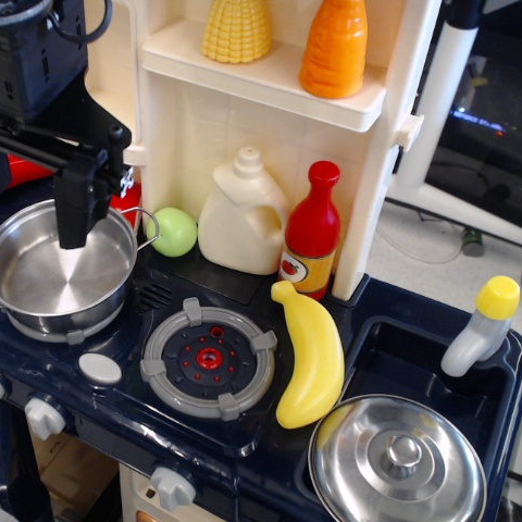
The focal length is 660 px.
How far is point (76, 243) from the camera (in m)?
0.289
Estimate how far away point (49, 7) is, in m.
0.226
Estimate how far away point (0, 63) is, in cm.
23.4
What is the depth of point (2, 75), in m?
0.237
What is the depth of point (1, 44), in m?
0.226
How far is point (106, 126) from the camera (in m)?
0.252
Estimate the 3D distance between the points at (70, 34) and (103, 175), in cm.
5.5
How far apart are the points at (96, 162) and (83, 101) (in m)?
0.025
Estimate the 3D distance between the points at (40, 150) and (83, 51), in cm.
4.4
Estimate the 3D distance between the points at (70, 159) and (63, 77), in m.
0.033
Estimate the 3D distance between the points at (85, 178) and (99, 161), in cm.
1.1
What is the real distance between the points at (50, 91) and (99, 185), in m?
0.041
